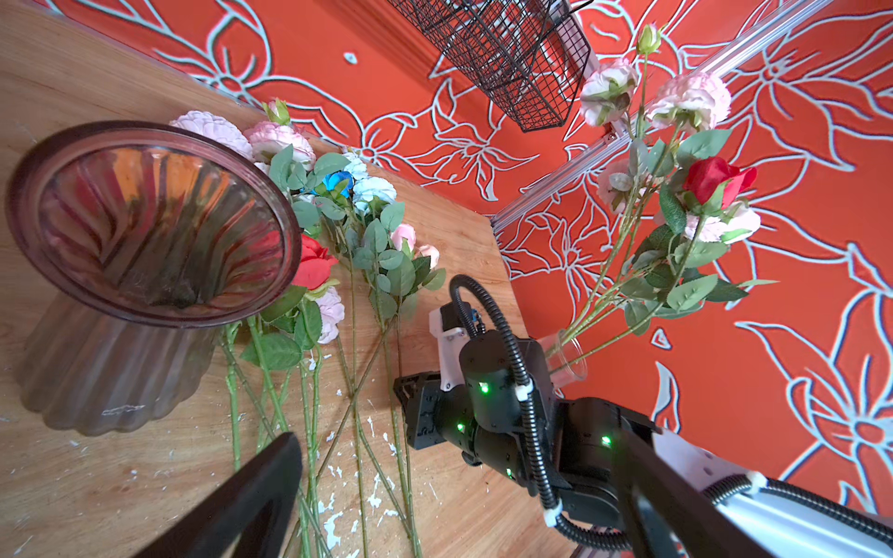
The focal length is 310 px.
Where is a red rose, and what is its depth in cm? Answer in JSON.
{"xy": [314, 270], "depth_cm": 32.1}
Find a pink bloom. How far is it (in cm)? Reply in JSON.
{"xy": [271, 136], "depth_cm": 36.0}
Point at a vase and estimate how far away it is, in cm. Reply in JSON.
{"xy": [150, 222], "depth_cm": 16.3}
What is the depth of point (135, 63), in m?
0.370
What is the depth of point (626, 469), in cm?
8.6
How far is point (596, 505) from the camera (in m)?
0.232
